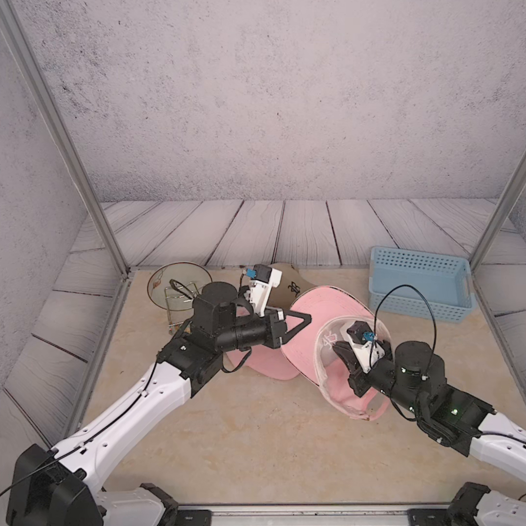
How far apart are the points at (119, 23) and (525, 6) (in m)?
0.82
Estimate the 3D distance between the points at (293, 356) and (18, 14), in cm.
87.7
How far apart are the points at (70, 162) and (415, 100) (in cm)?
87.4
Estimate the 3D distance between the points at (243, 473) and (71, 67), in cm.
97.6
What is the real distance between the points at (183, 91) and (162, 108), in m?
0.07
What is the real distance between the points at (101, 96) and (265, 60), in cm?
39.2
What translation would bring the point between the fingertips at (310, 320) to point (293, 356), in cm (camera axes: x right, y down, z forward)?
-3.3, 6.6, -1.0
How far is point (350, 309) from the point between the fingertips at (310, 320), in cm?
7.8
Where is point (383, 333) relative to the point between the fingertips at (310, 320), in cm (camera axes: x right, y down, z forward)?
14.6, 2.8, 3.2
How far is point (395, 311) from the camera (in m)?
1.09
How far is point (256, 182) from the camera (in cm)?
103.1
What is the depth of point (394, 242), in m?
1.20
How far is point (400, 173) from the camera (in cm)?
101.0
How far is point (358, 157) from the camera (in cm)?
98.2
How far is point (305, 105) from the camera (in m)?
0.89
